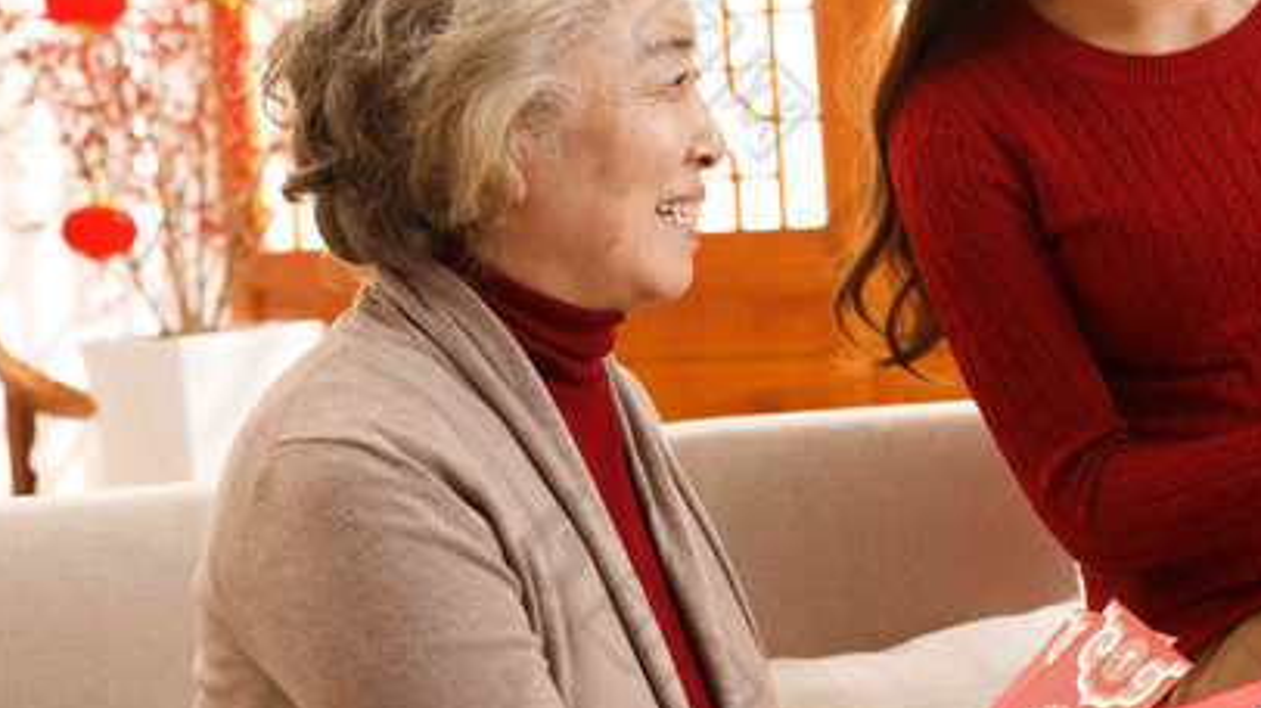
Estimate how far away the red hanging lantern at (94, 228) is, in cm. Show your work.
Edges: (59, 231), (137, 231)
True size ~ 11.8 cm
Size in pixels = 137 - 59 = 78 px
Focal length ~ 2300 px
Distance from the camera = focal length * true size / size in pixels = 2300 * 11.8 / 78 = 347.9 cm
